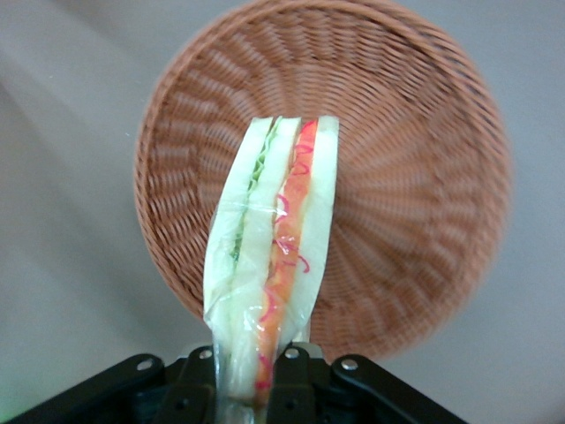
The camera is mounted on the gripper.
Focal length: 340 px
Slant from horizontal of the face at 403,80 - 60°
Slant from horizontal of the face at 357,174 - 2°
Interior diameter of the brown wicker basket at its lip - 27.0 cm
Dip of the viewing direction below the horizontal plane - 73°
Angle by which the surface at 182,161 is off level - 57°
